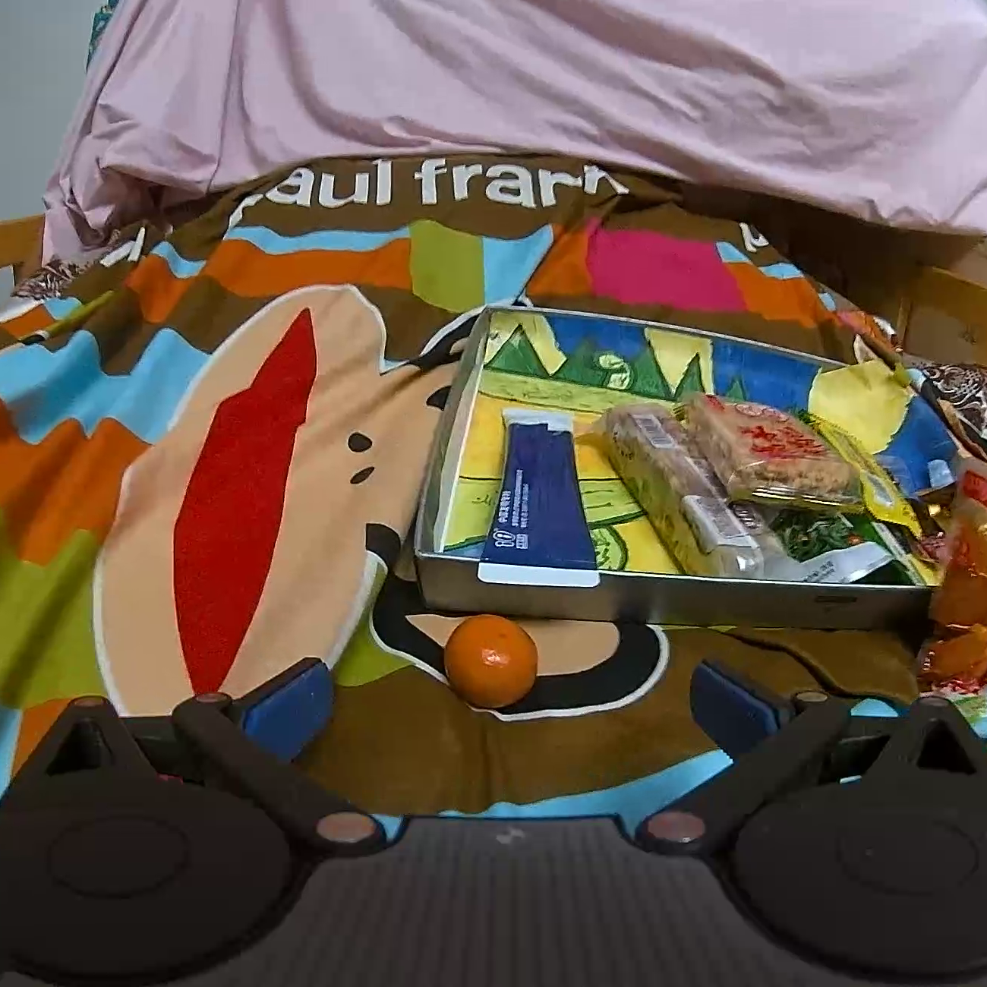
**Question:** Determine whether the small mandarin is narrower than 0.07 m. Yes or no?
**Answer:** yes

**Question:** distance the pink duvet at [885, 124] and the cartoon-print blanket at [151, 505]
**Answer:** 0.76 m

